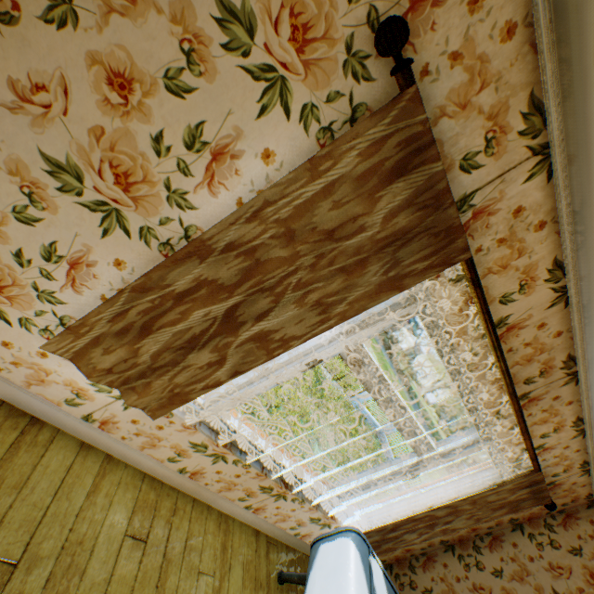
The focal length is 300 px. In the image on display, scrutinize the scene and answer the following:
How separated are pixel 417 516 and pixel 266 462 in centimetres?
164

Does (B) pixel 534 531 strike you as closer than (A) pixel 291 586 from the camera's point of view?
No

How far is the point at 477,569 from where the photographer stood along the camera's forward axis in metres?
3.33

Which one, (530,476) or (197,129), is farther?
(530,476)

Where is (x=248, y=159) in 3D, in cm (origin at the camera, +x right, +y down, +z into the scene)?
(-19, -53, 114)

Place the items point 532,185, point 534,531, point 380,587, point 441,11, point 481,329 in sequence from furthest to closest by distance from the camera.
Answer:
point 534,531 → point 380,587 → point 481,329 → point 532,185 → point 441,11

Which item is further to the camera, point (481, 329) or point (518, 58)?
point (481, 329)

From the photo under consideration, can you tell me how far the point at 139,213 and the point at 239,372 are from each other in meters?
0.90

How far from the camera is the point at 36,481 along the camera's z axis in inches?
64.6

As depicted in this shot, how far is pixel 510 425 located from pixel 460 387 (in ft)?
1.99

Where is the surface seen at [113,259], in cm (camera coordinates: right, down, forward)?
(-81, -17, 131)

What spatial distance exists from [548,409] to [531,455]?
0.42m

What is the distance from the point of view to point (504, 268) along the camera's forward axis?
1509mm

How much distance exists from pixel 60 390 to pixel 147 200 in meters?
1.30

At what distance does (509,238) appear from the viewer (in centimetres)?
142

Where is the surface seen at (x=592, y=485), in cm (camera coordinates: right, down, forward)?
(295, 189, 297)

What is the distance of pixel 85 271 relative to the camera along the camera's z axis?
1.33 metres

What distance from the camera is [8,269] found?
130 centimetres

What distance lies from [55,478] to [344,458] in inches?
687

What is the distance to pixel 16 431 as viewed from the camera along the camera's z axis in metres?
1.67

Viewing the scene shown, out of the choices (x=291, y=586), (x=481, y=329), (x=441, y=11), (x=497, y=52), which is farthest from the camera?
(x=291, y=586)

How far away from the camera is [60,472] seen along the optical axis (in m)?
1.75

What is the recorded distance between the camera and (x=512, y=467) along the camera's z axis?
105 inches
